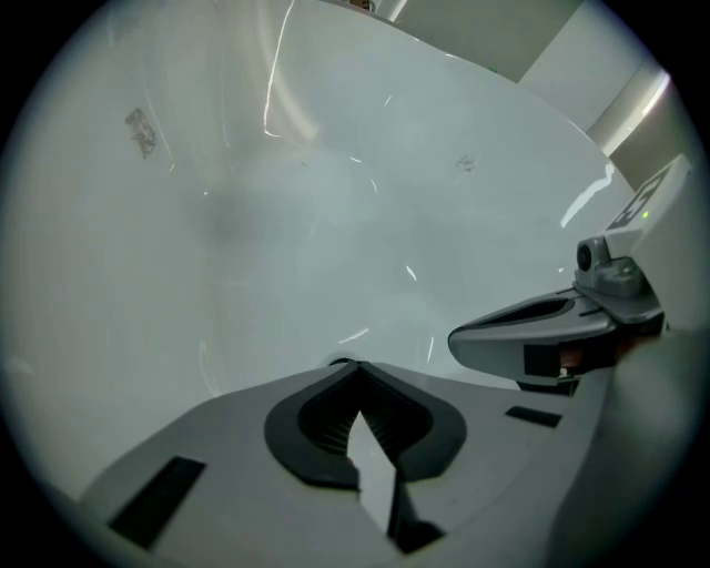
Q1. Give me the range from the camera to point (215, 368). Measure in cm. Answer in JSON.
A1. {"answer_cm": 16.7}

Q2. Depth comparison between point (226, 190) and point (251, 330): which is farther? Answer in JSON.
A2. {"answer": "point (226, 190)"}

Q3. I'd like the distance from the camera to point (397, 227). Measure in cm. Answer in JSON.
A3. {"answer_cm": 37.1}

